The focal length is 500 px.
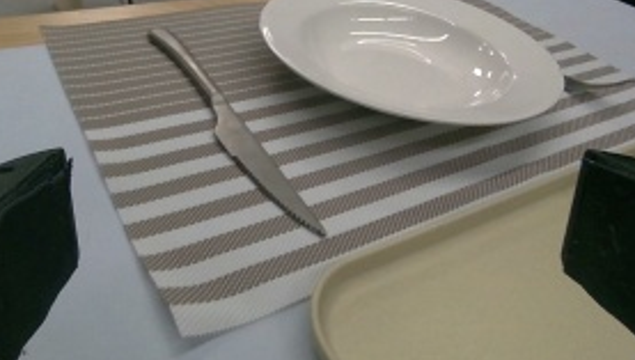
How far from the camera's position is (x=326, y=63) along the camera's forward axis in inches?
14.35

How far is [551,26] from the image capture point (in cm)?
52.9

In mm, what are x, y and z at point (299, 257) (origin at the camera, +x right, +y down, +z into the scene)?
(-9, 37, 237)

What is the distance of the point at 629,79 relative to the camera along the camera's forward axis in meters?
0.46

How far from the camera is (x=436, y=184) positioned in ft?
0.98

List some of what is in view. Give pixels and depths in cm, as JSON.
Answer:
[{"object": "knife", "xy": [239, 141], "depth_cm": 29.1}]

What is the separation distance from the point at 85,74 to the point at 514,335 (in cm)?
29.3

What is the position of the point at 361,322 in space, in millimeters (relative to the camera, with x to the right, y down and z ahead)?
(18, 59, 214)

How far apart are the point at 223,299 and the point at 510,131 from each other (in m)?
0.24

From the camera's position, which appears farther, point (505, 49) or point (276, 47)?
point (505, 49)

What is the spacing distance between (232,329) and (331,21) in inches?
10.87

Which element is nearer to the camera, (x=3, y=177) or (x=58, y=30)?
(x=3, y=177)

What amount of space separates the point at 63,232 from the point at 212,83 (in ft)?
0.84

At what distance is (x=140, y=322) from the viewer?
7.72 inches

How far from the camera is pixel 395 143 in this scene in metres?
0.32

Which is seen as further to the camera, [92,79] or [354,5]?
[354,5]

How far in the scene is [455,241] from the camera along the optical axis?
0.850 feet

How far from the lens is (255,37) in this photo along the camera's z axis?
1.324 feet
